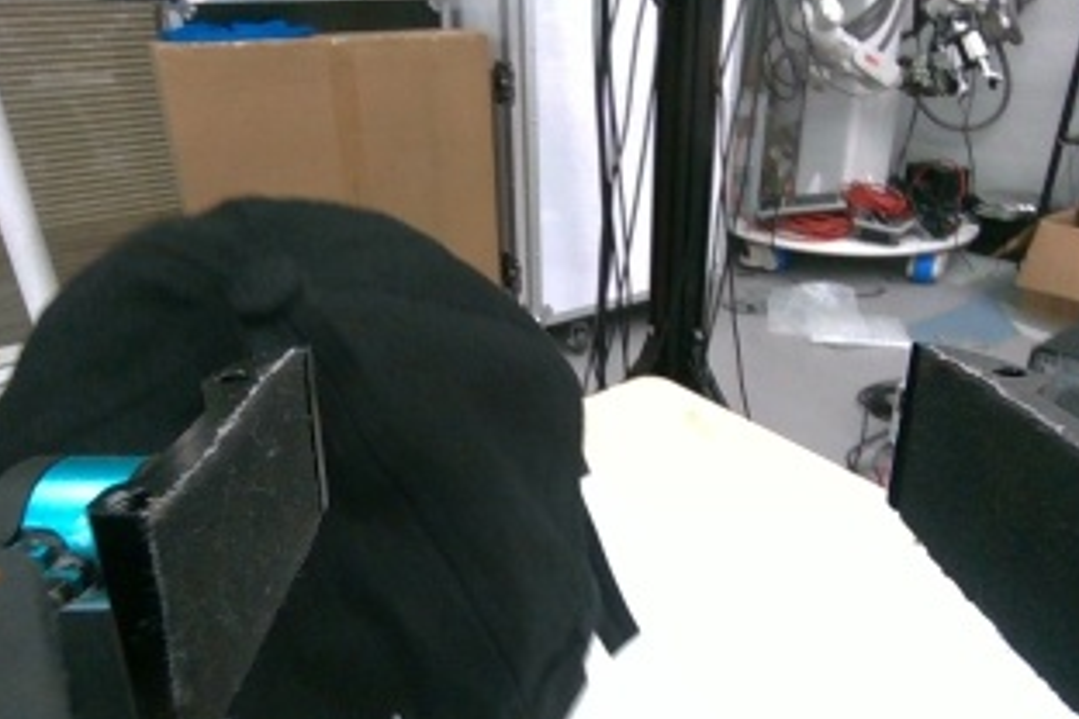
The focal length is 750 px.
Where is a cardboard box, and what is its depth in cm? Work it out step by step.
Position in the image: (333, 136)
Endpoints: (176, 165), (497, 152)
Size in the image = √((497 − 176)² + (165 − 152)²) = 321 px
Real size ≈ 75.9 cm
Depth = focal length × real size / size in the image = 750 × 75.9 / 321 = 177.3 cm
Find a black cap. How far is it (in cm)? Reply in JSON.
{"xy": [385, 464], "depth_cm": 16.9}
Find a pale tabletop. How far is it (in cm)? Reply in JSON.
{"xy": [779, 530], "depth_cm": 47.2}
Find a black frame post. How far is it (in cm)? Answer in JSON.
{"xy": [689, 153], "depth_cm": 134.7}
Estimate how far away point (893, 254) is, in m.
2.67
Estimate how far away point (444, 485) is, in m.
0.17
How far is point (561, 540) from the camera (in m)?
0.20
